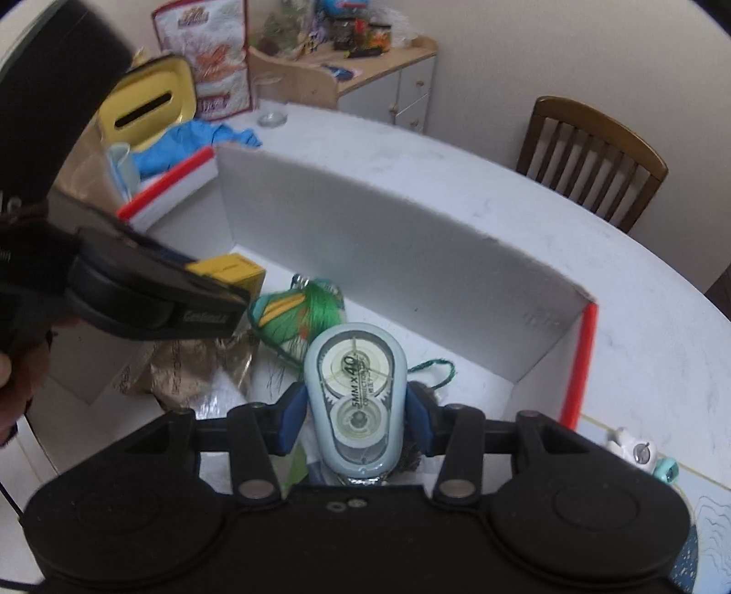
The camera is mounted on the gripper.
**Question:** Which of these two is further from the camera: the spot at pixel 558,352, the spot at pixel 365,214?
**Answer:** The spot at pixel 365,214.

**Question:** From the camera, how far is the spot at pixel 189,151?
**Answer:** Approximately 35.8 cm.

**Question:** the spot at pixel 67,273 further from lens than the spot at pixel 172,80
**Answer:** No.

**Question:** Which is the far one, the spot at pixel 440,383 or the spot at pixel 286,85?
**Answer:** The spot at pixel 286,85.

